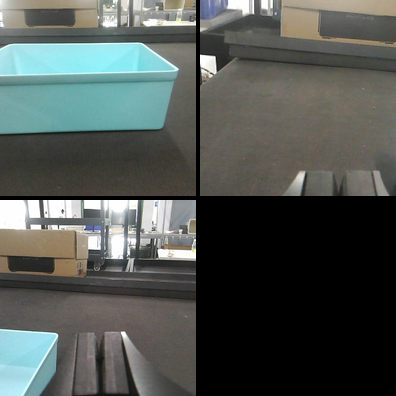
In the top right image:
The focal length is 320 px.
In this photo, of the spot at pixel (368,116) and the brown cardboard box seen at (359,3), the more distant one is the brown cardboard box seen at (359,3).
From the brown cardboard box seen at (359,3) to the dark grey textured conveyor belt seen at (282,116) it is 0.45 meters.
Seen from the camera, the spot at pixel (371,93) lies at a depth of 0.80 meters.
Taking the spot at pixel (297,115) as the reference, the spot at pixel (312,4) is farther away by 0.25 meters.
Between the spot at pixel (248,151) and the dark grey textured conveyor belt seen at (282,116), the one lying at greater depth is the dark grey textured conveyor belt seen at (282,116).
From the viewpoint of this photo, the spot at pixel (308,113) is 0.68 meters away.
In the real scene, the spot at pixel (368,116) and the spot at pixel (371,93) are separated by 0.14 meters, point to point.
